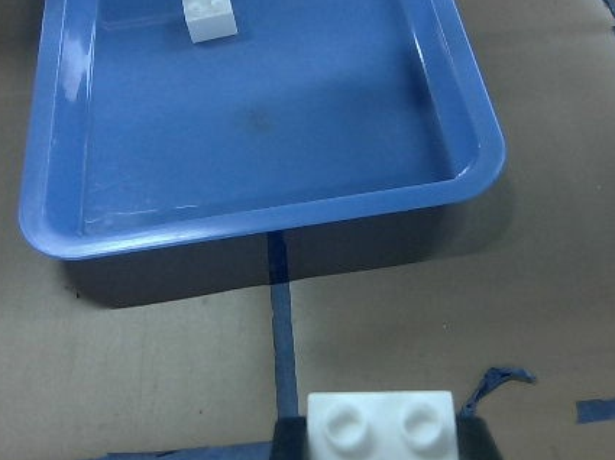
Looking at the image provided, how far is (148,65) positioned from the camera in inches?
17.91

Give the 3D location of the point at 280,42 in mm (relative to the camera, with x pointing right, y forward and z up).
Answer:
(-19, 456, 127)

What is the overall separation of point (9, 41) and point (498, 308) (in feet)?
1.253

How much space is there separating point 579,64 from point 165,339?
30.5cm

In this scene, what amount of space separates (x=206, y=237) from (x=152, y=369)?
0.071 metres

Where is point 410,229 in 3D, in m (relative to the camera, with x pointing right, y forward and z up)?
(0.057, 0.369, 0.000)

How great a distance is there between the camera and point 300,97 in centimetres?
42.8

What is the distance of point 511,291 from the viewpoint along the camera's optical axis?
344 millimetres

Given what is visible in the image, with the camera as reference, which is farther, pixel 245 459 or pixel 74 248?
pixel 74 248

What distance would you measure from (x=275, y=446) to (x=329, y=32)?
1.189ft

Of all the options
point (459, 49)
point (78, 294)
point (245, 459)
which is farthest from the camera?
point (459, 49)

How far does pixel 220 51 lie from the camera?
457 mm

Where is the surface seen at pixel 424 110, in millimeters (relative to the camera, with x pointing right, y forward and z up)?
(73, 413, 74)

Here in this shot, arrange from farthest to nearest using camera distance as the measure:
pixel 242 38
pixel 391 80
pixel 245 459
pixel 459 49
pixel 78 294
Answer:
pixel 242 38 > pixel 391 80 > pixel 459 49 > pixel 78 294 > pixel 245 459

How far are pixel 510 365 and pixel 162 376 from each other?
170 mm

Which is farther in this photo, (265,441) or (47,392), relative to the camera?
(47,392)

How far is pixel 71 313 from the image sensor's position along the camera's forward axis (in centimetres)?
36.1

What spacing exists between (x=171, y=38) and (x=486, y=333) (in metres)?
0.293

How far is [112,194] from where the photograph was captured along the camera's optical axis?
1.314ft

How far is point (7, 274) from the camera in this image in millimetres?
378

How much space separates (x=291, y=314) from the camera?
0.349 m

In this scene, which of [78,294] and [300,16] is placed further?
[300,16]

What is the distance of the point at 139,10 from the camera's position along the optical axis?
19.13 inches
